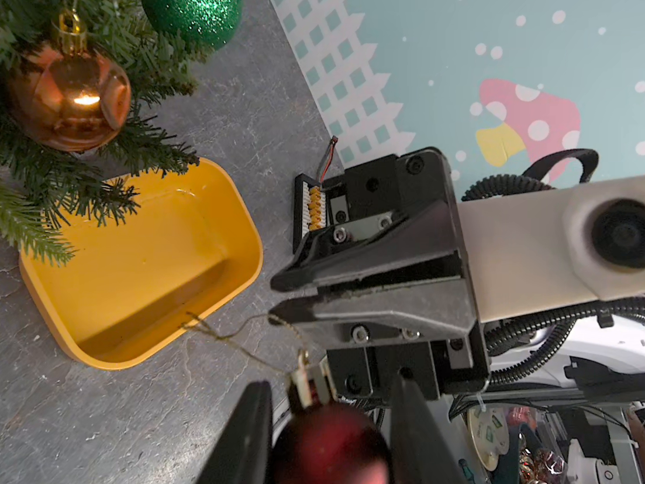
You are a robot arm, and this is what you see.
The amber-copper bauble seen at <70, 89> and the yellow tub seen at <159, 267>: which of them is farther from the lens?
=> The yellow tub sits farther back.
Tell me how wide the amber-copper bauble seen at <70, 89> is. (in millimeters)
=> About 44 mm.
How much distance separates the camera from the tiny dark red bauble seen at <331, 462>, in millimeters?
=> I'd estimate 79 mm.
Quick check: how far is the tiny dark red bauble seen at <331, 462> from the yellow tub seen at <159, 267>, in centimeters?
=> Best guess: 45.2 cm.
